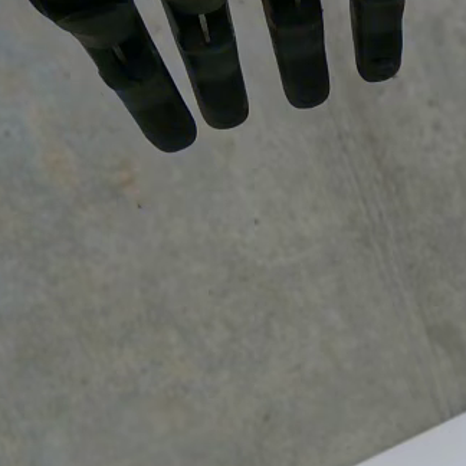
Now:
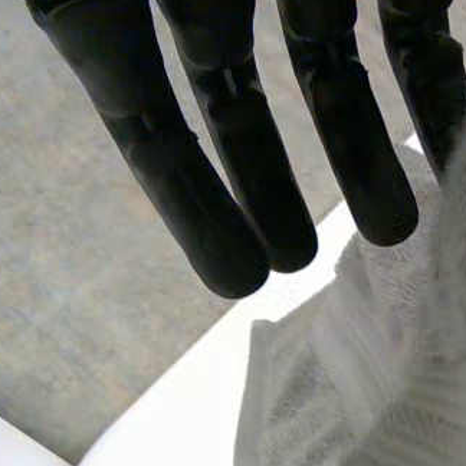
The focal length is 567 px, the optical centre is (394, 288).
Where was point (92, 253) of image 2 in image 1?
[102, 450]
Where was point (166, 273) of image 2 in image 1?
out of view
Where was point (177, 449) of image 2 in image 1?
out of view
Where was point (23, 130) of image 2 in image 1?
[97, 329]
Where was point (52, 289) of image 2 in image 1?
out of view
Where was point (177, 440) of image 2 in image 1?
out of view
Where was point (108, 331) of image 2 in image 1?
out of view
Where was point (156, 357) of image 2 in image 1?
out of view
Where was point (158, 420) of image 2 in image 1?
out of view
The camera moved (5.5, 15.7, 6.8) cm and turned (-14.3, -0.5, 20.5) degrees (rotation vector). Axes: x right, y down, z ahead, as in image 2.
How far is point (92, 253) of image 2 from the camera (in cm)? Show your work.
Match in image 1: (102, 450)
Lens distortion: small
Without the rotation = (102, 450) rotated by (14.3, 0.5, -20.5) degrees = (171, 391)
Shift in y = 391 - 253 = 138 px
Pixels from centre = 391 - 288 = 103 px
Depth = (focal length * move down - pixels from centre * move ahead) / shift = (567 * 15.7 - 103 * 6.8) / 138 = (8901.9 - 700.4) / 138 = 8201.5 / 138 = 59.4 cm
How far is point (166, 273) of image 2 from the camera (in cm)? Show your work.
Match in image 1: out of view, so can't triangulate
Estimated depth ≈ 61.2 cm
